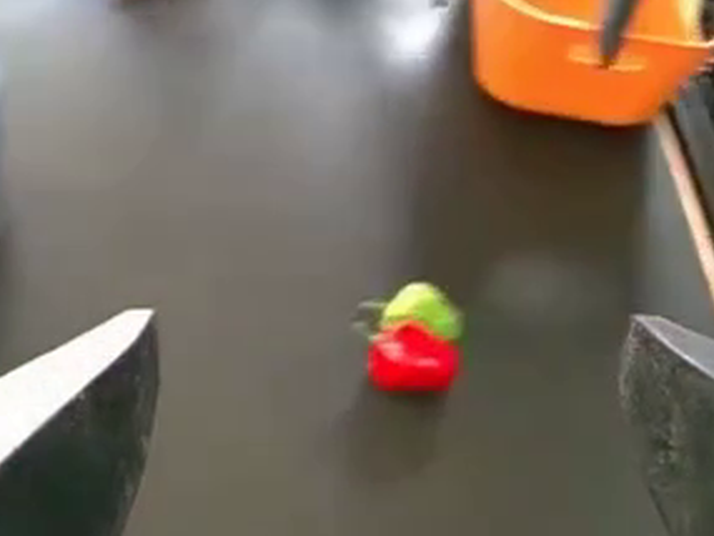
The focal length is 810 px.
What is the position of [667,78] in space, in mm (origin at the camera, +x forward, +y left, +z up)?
(481, -181, 111)

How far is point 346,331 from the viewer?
1.292ft

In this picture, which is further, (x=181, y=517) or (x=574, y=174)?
(x=574, y=174)

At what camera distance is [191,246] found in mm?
406

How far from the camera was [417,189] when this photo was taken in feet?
1.519

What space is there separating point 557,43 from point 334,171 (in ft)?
0.484

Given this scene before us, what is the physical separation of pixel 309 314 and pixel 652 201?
23.3 cm

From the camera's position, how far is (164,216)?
0.414m

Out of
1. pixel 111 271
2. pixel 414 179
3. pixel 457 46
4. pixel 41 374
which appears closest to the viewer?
pixel 41 374

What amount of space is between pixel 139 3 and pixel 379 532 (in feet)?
1.207

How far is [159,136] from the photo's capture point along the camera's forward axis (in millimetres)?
447

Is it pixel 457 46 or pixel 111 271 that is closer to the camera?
pixel 111 271

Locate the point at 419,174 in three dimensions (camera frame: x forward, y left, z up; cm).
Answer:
(47.1, -3.5, 5.5)

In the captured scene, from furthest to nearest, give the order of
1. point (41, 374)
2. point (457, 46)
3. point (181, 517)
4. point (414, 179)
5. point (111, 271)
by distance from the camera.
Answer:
point (457, 46), point (414, 179), point (111, 271), point (181, 517), point (41, 374)

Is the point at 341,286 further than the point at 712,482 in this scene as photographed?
Yes

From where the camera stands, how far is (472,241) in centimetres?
44.7

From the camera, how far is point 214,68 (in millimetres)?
494

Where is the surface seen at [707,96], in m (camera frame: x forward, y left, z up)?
(0.711, -0.300, 0.148)

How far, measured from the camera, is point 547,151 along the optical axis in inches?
19.92

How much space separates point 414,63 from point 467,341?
0.705 feet

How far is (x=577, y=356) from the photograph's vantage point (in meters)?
0.415

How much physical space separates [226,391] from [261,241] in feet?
0.290

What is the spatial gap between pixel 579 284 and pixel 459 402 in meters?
0.108
